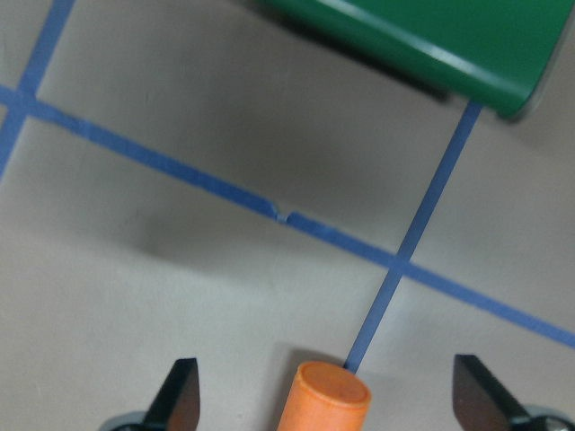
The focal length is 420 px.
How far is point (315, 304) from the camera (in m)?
0.257
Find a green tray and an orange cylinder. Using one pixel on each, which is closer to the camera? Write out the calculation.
Green tray: pixel (483, 49), depth ≈ 17.8 cm
Orange cylinder: pixel (328, 399), depth ≈ 21.4 cm
Compare the depths: 17.8 < 21.4
Closer: green tray
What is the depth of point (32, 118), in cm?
22.2
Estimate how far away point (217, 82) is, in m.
0.232
